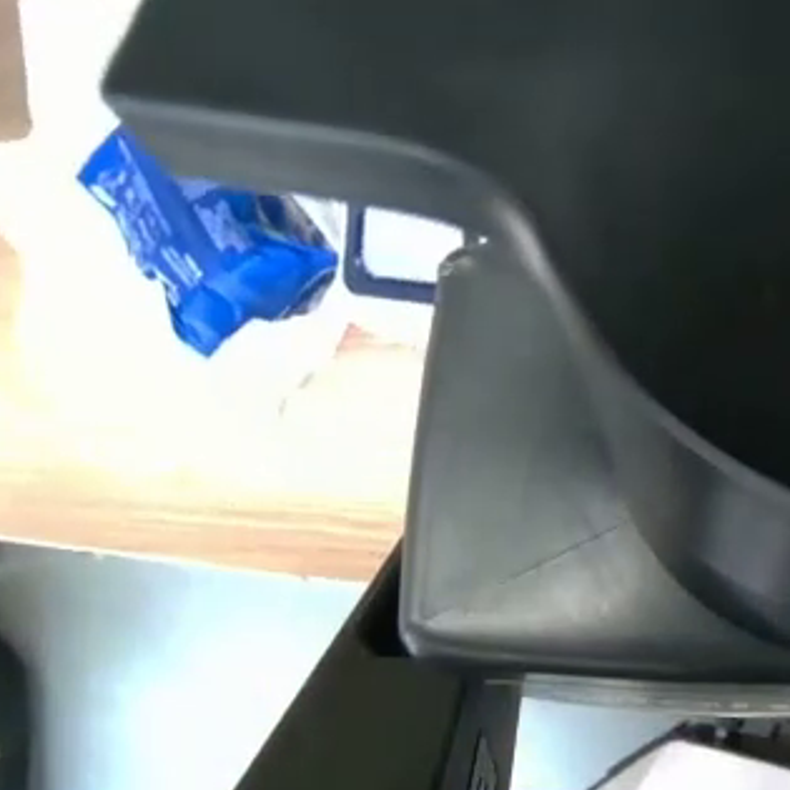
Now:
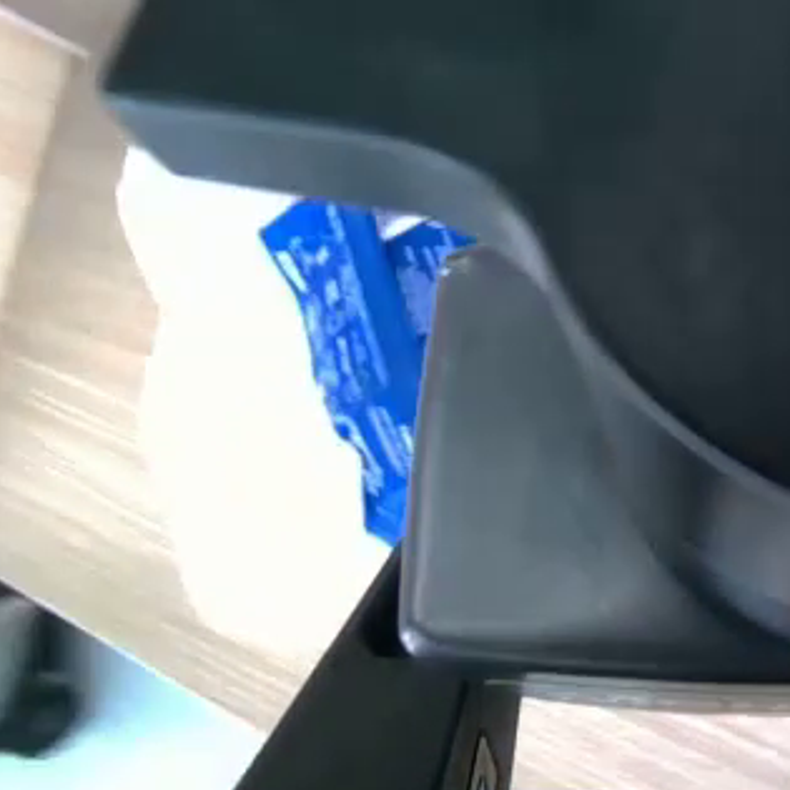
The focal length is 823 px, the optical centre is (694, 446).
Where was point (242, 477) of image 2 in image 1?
[102, 362]
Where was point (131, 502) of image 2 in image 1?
[31, 434]
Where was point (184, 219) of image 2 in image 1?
[25, 189]
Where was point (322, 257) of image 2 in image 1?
[126, 185]
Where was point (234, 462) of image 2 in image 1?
[94, 352]
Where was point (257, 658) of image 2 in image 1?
[144, 509]
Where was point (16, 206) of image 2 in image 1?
out of view
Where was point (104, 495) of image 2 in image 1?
[8, 436]
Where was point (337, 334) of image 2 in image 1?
[143, 228]
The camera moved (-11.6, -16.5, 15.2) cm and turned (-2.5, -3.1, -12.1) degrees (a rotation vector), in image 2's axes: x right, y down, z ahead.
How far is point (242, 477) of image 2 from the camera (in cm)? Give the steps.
In image 1: (102, 362)
Lens distortion: small
Corrected for the turn = (102, 362) rotated by (2.5, 3.1, 12.1) degrees = (195, 215)
Disparity in y = 215 - 477 = -262 px
Pixels from centre = 215 - 446 = -231 px
Depth = (focal length * move down - pixels from centre * move ahead) / disparity = (823 * (-16.5) - (-231) * 15.2) / (-262) = (-13579.5 - (-3511.2)) / (-262) = -10068.3 / (-262) = 38.4 cm
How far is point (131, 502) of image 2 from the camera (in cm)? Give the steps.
In image 1: (31, 434)
Lens distortion: too large to triangulate
Depth: about 46.7 cm
